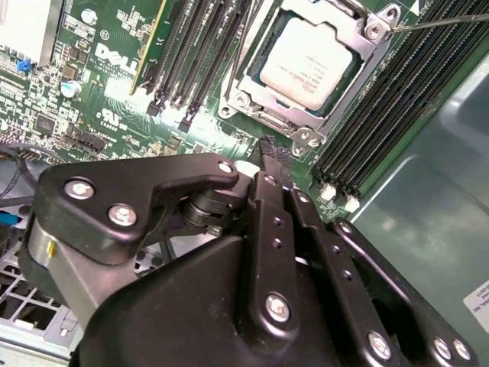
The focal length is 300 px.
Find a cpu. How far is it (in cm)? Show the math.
Location: (306, 60)
Endpoints: (276, 42), (339, 81)
Size in the image = sqrt((339 - 276)^2 + (81 - 42)^2) = 74 px
Actual size: about 4.3 cm
Distance from the camera = focal length * actual size / size in the image = 300 * 4.3 / 74 = 17.4 cm
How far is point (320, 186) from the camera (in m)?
0.202
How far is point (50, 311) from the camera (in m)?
0.200
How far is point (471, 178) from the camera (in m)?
0.154
